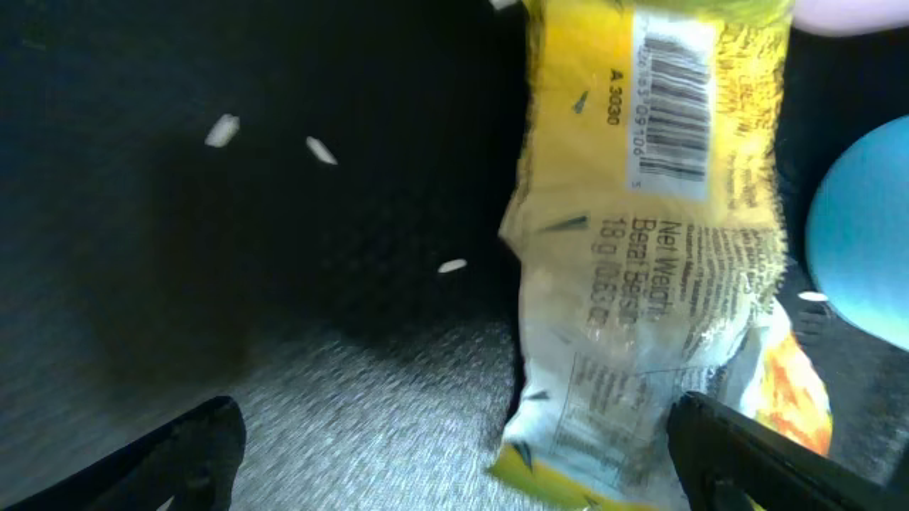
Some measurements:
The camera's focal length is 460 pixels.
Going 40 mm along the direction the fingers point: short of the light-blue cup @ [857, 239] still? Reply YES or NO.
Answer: NO.
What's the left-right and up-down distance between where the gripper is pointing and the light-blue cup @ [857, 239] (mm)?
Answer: right by 93 and up by 29
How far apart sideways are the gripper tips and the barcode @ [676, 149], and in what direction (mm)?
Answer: right by 43
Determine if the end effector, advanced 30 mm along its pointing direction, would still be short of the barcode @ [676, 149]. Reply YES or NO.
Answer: NO.
